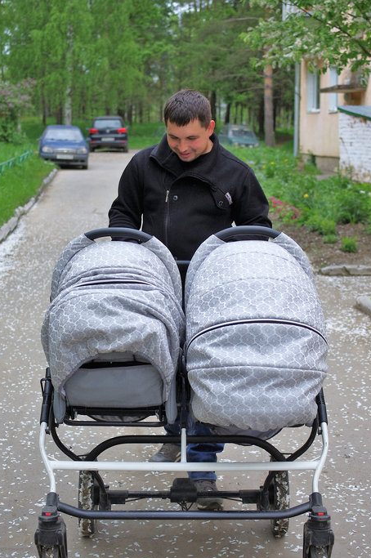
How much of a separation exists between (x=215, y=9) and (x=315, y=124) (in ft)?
78.7

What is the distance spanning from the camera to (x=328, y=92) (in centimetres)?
2185

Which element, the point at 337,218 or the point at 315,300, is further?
the point at 337,218

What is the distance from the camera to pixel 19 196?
49.0ft

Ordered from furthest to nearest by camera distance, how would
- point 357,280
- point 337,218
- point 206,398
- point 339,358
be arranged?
point 337,218 > point 357,280 > point 339,358 > point 206,398

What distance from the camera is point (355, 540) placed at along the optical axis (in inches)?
138

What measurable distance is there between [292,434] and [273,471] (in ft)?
5.17

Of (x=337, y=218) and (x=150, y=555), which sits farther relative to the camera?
(x=337, y=218)

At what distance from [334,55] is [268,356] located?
7198 mm

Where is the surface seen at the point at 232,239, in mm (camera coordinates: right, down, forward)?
(203, -170, 3480)

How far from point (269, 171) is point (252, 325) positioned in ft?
49.8

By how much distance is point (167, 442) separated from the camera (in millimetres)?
3122

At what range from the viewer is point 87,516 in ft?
9.53

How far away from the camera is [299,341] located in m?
2.72

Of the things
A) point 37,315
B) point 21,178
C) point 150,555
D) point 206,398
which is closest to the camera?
point 206,398

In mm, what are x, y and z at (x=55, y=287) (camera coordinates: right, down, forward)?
(-519, 33, 3213)

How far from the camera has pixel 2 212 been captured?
500 inches

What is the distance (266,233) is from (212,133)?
25.3 inches

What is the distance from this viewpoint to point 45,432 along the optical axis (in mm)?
3008

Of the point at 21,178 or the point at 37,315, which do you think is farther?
the point at 21,178

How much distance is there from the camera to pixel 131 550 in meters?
3.41

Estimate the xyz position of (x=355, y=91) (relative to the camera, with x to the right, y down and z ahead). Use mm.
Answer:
(4443, -4903, 21173)

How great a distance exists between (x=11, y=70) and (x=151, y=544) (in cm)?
4047
